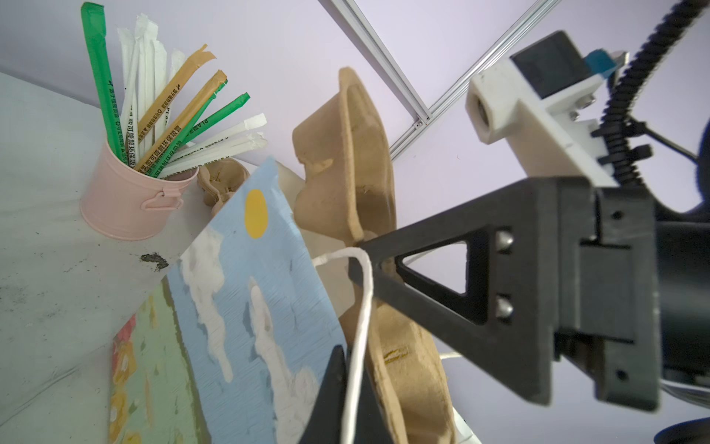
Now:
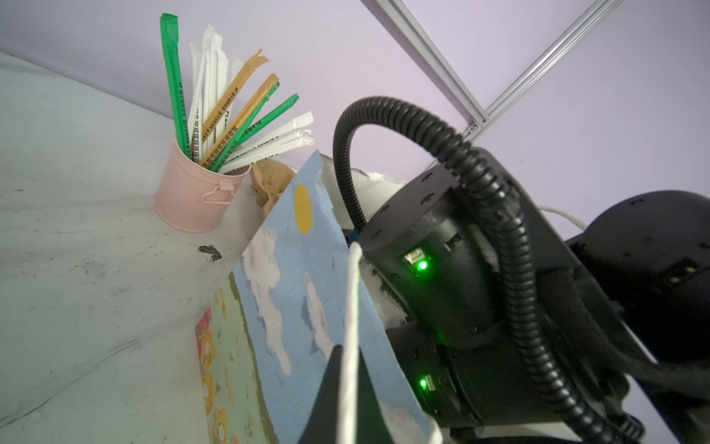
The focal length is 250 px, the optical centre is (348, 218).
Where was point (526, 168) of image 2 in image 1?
[462, 164]
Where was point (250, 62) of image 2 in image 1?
[193, 58]
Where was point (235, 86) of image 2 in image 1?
[177, 83]
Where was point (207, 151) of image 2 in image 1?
[145, 153]
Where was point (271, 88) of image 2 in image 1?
[219, 86]
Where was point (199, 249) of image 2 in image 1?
[141, 258]
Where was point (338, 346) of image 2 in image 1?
moved
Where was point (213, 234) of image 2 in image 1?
[157, 240]
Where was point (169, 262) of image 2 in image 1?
[106, 276]
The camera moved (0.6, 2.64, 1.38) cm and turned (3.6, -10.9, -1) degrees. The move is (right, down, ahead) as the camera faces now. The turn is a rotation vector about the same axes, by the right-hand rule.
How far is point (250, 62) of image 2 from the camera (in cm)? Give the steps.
Match in image 1: (193, 58)
Lens distortion: small, but non-square pixels can throw off triangulation
Depth ≈ 31.1 cm
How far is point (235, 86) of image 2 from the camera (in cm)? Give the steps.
Match in image 1: (177, 83)
Lens distortion: small, but non-square pixels can throw off triangulation
Depth ≈ 31.8 cm
